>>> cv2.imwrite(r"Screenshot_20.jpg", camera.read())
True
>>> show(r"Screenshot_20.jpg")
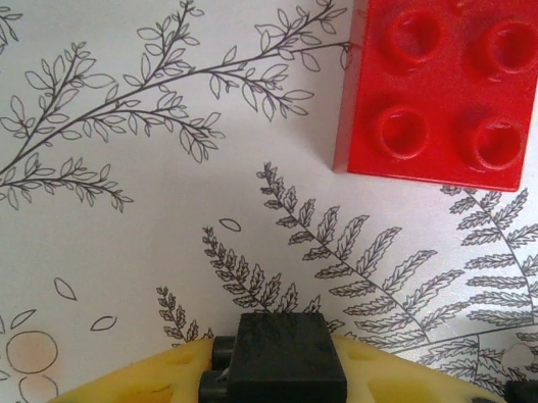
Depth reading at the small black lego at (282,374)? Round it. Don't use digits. Seven centimetres.
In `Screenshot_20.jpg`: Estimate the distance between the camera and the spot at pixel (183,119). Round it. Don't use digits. Nine centimetres.
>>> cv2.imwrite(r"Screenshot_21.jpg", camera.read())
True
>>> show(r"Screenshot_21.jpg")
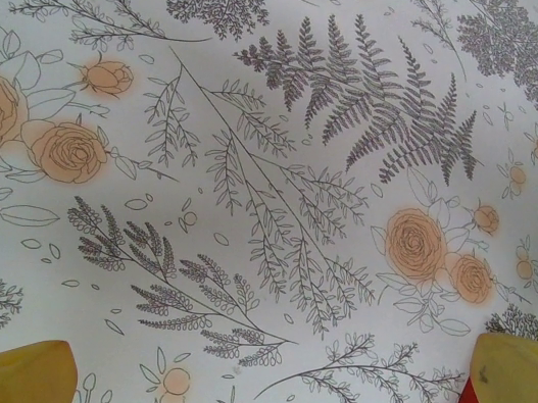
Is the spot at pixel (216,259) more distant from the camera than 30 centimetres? No.
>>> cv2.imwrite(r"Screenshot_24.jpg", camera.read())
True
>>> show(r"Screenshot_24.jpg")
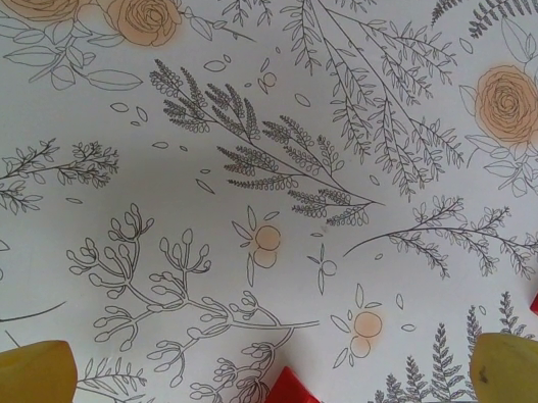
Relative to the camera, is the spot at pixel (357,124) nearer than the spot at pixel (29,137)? No.
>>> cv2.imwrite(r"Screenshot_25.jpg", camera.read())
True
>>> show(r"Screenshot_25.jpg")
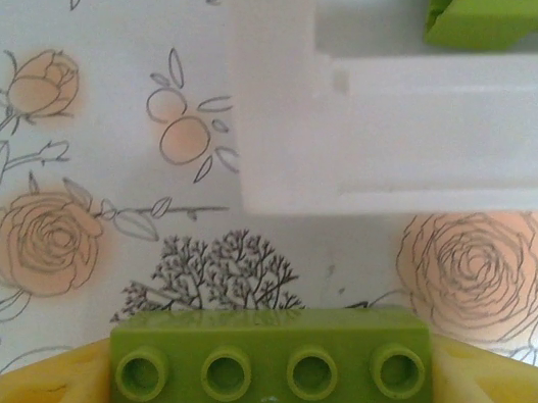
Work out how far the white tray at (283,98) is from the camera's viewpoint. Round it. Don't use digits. Five centimetres.
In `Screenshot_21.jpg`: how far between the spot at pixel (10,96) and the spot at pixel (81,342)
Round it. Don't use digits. Ten centimetres.
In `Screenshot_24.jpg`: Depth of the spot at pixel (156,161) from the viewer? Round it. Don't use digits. Sixteen centimetres.
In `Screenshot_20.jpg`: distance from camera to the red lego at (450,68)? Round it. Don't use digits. Seven centimetres.
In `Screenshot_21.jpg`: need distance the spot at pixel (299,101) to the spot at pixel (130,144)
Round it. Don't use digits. Nine centimetres.
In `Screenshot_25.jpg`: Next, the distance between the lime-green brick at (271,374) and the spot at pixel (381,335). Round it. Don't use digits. Two centimetres.
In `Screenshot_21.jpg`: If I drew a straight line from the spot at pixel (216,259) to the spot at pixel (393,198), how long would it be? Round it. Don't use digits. Ten centimetres.
